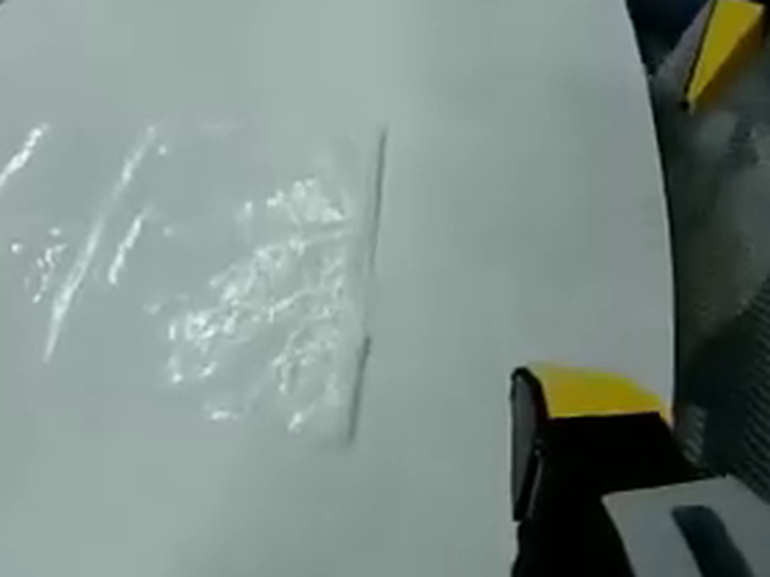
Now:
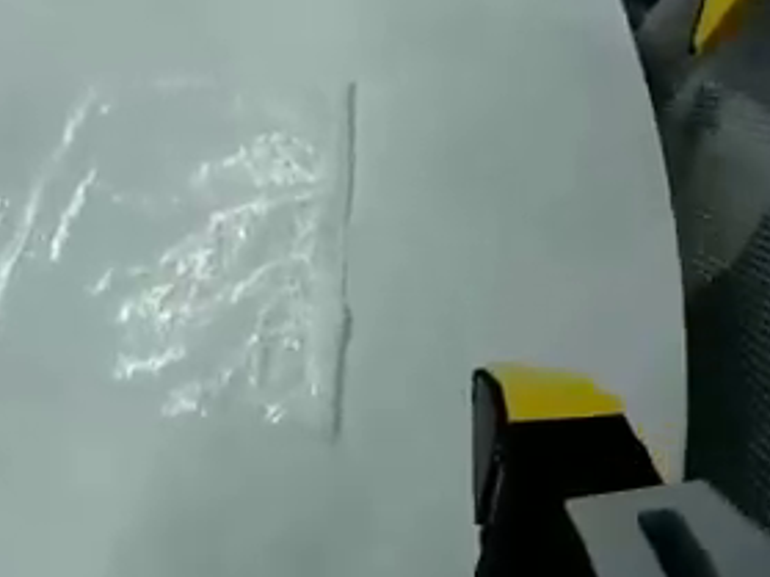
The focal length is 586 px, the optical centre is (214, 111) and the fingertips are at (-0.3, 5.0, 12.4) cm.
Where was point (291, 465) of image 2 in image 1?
[316, 470]
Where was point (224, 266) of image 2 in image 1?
[262, 293]
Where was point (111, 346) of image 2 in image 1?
[160, 361]
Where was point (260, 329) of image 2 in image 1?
[289, 350]
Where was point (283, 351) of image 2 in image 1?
[309, 368]
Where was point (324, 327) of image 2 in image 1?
[346, 348]
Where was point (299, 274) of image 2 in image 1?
[327, 303]
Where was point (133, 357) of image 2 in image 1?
[179, 371]
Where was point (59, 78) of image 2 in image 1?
[118, 118]
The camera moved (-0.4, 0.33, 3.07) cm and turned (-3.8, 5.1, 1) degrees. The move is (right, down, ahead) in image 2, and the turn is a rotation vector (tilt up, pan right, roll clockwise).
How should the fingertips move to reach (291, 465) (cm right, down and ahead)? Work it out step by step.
Match in image 1: (316, 470)
Lens distortion: too large to triangulate
Estimated depth ≈ 15.4 cm
Right of the camera ≈ 2.3 cm
Down from the camera ≈ 10.8 cm
Offset = (right, down, depth) - fingertips = (2.3, 10.8, 15.4) - (-0.3, 5.0, 12.4) = (2.6, 5.8, 3.0) cm
Would closing now pinch that exact spot? no
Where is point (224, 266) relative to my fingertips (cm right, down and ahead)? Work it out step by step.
Match in image 1: (262, 293)
Lens distortion: too large to triangulate
Estimated depth ≈ 21.4 cm
Right of the camera = (x - centre x) · depth / focal length = (224 - 214) · 21.4 / 586 = 0.4 cm
Down from the camera = (y - centre y) · depth / focal length = (266 - 111) · 21.4 / 586 = 5.7 cm
Offset = (right, down, depth) - fingertips = (0.4, 5.7, 21.4) - (-0.3, 5.0, 12.4) = (0.7, 0.7, 9.0) cm
Would closing now pinch that exact spot? no
